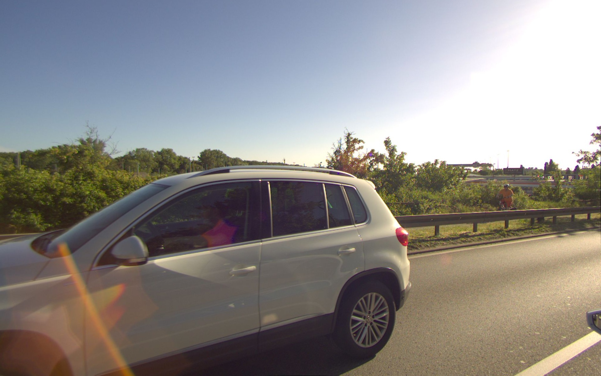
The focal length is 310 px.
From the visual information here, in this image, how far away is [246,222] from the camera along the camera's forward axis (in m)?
2.34

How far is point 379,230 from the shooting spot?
9.54 feet

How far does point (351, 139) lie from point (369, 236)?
13787 mm

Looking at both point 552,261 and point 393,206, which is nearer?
point 393,206

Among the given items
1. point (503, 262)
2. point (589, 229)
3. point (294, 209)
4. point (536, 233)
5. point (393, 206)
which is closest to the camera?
point (294, 209)

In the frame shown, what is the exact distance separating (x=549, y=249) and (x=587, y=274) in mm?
2312

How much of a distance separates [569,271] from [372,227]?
5242 mm

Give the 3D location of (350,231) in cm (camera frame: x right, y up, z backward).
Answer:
(44, -37, -285)

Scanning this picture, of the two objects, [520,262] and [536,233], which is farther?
[536,233]

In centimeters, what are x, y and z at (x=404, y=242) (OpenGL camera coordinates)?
(100, -49, -302)

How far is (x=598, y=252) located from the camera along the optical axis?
25.2 feet

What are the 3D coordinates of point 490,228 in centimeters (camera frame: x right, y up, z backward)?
(614, -121, -1008)

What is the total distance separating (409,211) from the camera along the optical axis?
129 inches

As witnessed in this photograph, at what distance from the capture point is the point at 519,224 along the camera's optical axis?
11193 mm

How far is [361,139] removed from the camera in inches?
657

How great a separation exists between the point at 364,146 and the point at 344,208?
13.3m

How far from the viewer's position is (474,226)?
10.6m

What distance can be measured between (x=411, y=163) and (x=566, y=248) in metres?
10.4

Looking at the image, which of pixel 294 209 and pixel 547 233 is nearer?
pixel 294 209

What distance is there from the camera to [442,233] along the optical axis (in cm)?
339

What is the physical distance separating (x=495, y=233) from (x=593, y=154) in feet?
64.9

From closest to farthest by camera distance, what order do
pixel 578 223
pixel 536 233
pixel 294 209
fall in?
pixel 294 209
pixel 536 233
pixel 578 223

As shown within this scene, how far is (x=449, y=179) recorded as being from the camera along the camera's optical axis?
18.6 meters
